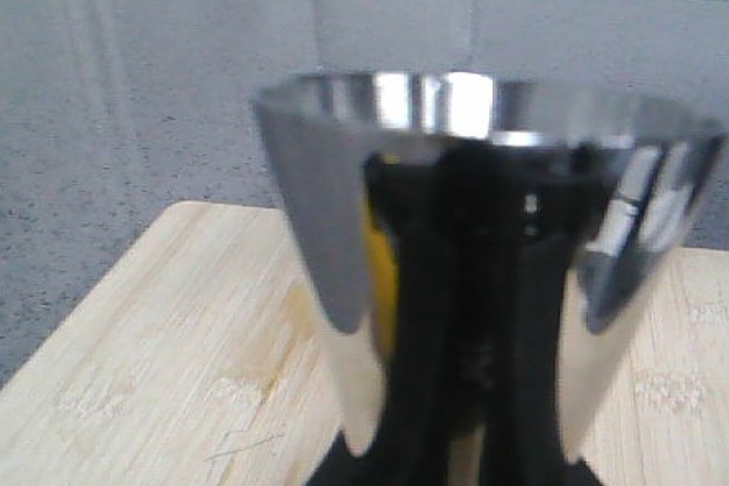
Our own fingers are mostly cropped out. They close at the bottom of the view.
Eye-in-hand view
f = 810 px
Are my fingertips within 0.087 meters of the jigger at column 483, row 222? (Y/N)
Y.

